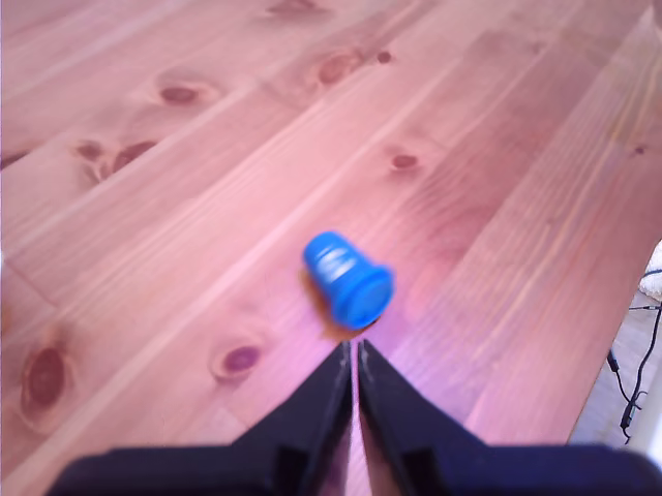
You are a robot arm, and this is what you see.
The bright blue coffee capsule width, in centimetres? 2.7
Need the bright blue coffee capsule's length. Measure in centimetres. 4.8
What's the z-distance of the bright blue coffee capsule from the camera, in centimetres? 21.0
